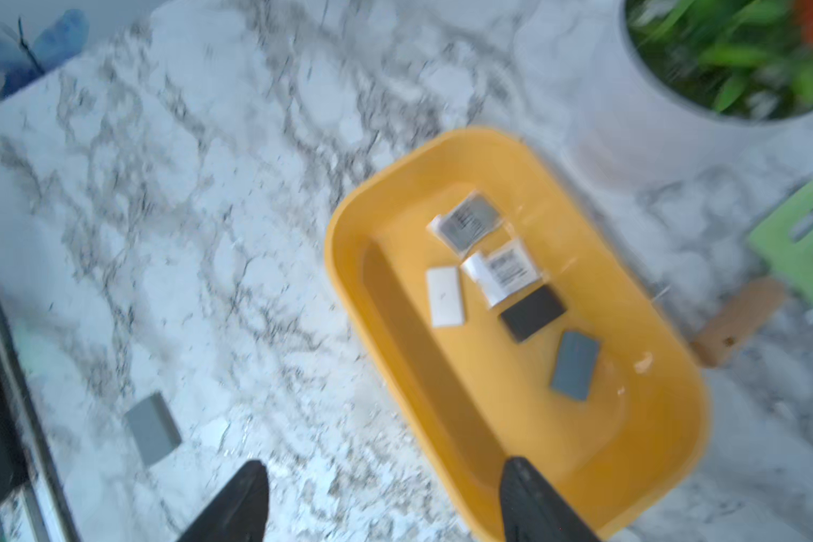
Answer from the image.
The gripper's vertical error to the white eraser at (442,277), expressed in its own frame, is 4.3 centimeters down.
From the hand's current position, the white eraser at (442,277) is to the right.
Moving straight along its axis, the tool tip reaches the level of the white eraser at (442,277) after 20.0 centimeters.
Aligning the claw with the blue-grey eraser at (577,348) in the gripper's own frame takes 15.1 centimeters right and 7.8 centimeters down.
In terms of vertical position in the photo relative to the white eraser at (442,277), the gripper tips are further down.
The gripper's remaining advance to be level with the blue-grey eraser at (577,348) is 15.8 centimeters.
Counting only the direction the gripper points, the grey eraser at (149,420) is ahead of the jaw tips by 14.3 centimeters.
